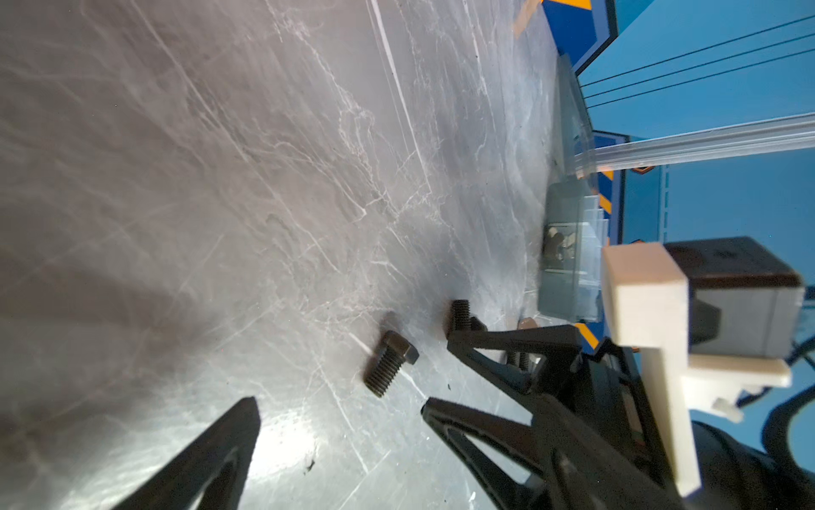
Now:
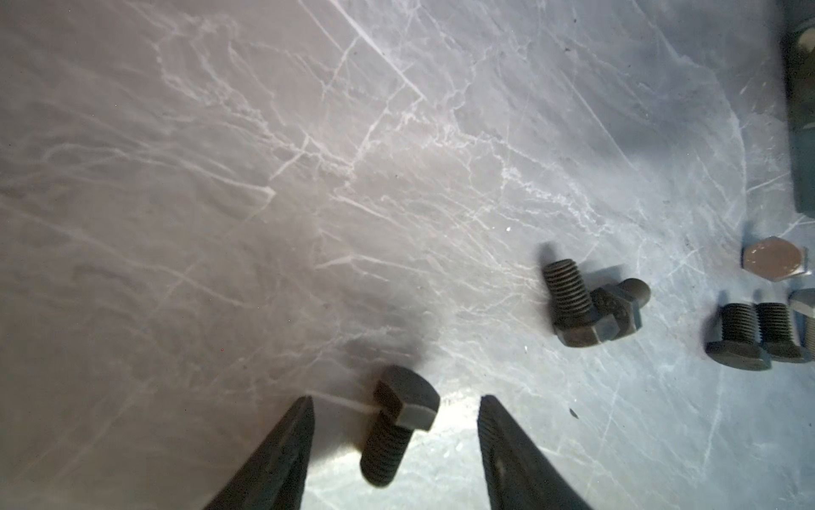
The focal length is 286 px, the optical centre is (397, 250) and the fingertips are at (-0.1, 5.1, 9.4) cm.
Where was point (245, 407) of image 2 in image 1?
[321, 333]
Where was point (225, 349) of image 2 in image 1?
[322, 294]
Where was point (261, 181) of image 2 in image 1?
[362, 205]
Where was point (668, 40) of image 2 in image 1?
[512, 208]
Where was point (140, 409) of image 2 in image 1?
[273, 316]
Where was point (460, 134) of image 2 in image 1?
[439, 218]
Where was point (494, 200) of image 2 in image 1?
[444, 257]
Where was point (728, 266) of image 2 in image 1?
[513, 327]
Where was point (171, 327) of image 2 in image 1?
[303, 270]
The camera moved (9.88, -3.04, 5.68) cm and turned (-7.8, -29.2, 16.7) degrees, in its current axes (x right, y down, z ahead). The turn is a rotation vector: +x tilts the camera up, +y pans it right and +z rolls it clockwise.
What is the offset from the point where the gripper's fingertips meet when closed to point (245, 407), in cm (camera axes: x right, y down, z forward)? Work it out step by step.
In image 1: (321, 333)
Lens distortion: small
Corrected for the turn = (321, 333) rotated by (7.8, 29.2, -16.7) degrees = (490, 289)
Parallax in x = 490 − 245 = 245 px
Pixels from centre = 490 − 397 = 93 px
Depth = (focal length × move right − pixels from centre × move ahead) ÷ parallax = (286 × 9.88 − 93 × 5.68) ÷ 245 = (2825.68 − 528.24) ÷ 245 = 2297.44 ÷ 245 = 9.4 cm
Right of the camera ≈ -5.0 cm
Down from the camera ≈ 4.8 cm
Offset = (right, down, depth) − fingertips = (-5.0, 4.8, 9.4) − (-0.1, 5.1, 9.4) = (-4.9, -0.3, 0.0) cm
Would closing now pinch that exact spot? maybe
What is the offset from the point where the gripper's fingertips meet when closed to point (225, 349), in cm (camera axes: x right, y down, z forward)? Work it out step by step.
In image 1: (322, 294)
Lens distortion: small
Corrected for the turn = (322, 294) rotated by (7.8, 29.2, -16.7) degrees = (479, 253)
Parallax in x = 479 − 225 = 254 px
Pixels from centre = 479 − 397 = 82 px
Depth = (focal length × move right − pixels from centre × move ahead) ÷ parallax = (286 × 9.88 − 82 × 5.68) ÷ 254 = (2825.68 − 465.76) ÷ 254 = 2359.92 ÷ 254 = 9.3 cm
Right of the camera ≈ -5.6 cm
Down from the camera ≈ 3.0 cm
Offset = (right, down, depth) − fingertips = (-5.6, 3.0, 9.3) − (-0.1, 5.1, 9.4) = (-5.5, -2.1, -0.1) cm
Would closing now pinch that exact spot? no
